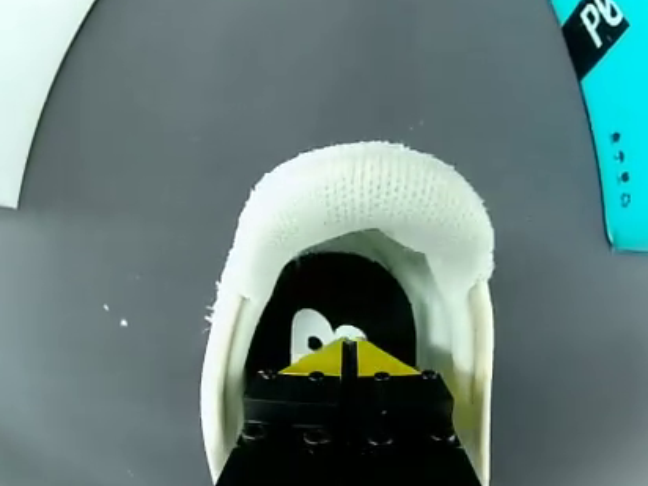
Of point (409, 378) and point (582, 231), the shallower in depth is point (409, 378).
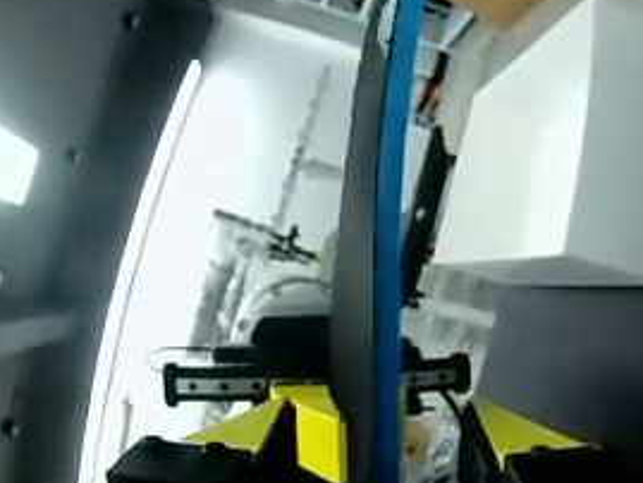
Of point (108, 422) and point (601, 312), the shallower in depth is point (601, 312).
